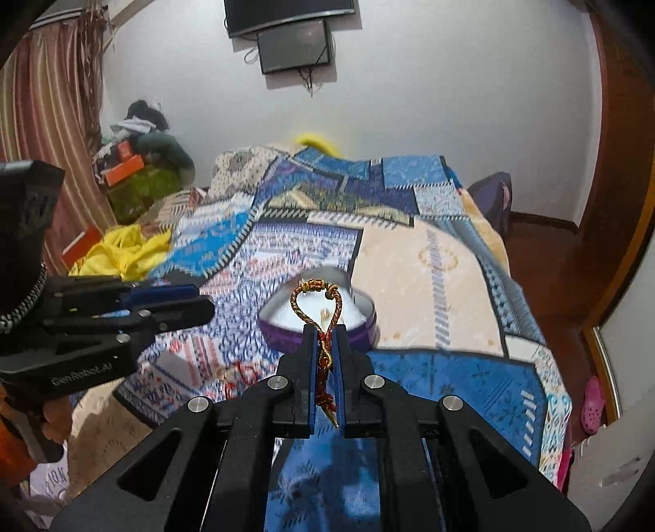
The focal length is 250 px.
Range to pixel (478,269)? 27.2 cm.
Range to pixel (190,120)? 136.6 cm.
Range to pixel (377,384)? 7.7 cm.
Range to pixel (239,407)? 6.5 cm.
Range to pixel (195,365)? 19.9 cm.
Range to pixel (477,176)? 127.2 cm.
